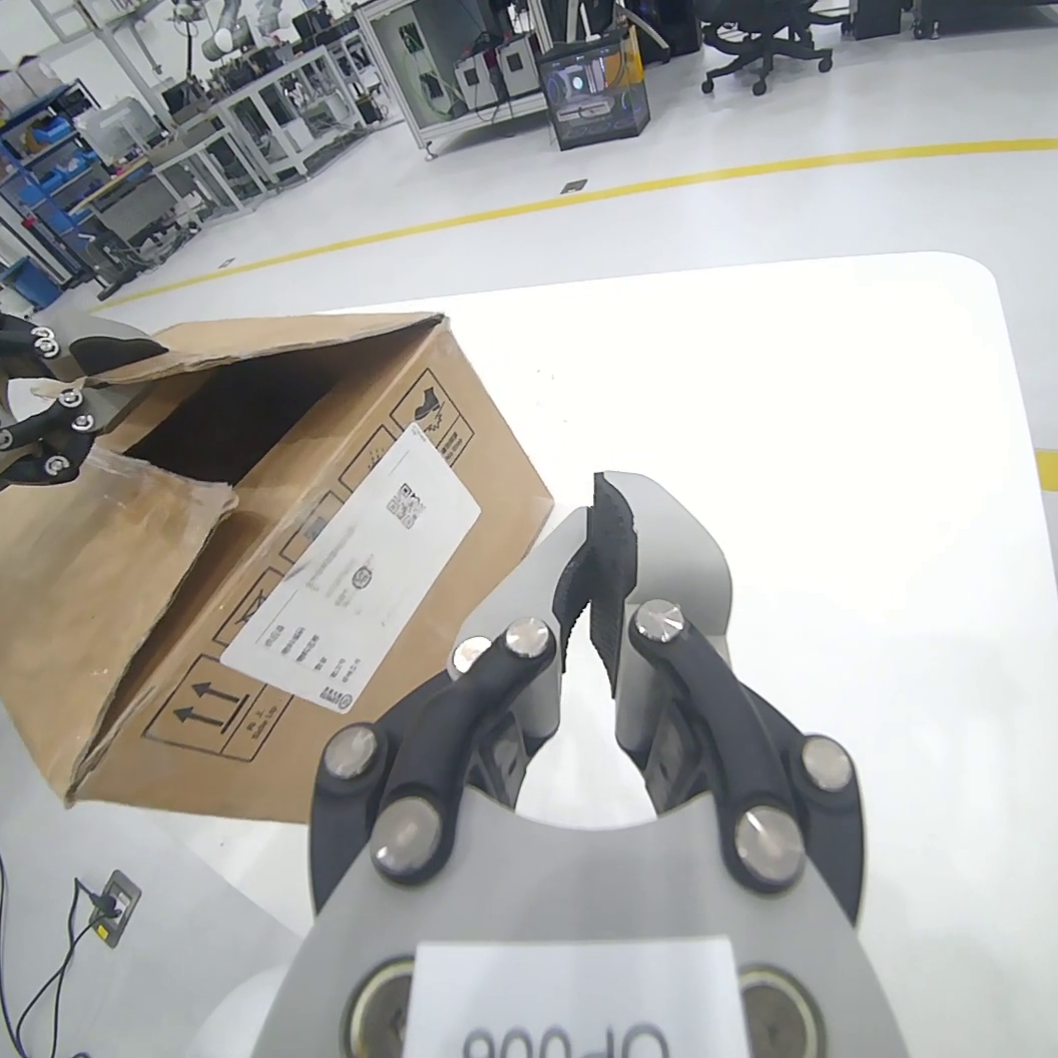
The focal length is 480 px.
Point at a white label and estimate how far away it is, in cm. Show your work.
Location: (317, 640)
Endpoints: (280, 688), (451, 469)
Apparent size = √((451 − 280)² + (688 − 469)²) = 278 px
Actual size ≈ 12.4 cm
Distance from the camera = focal length × actual size ÷ apparent size = 480 × 12.4 ÷ 278 = 21.4 cm
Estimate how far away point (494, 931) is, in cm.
5.0
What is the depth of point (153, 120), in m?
3.63
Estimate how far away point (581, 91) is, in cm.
224.1
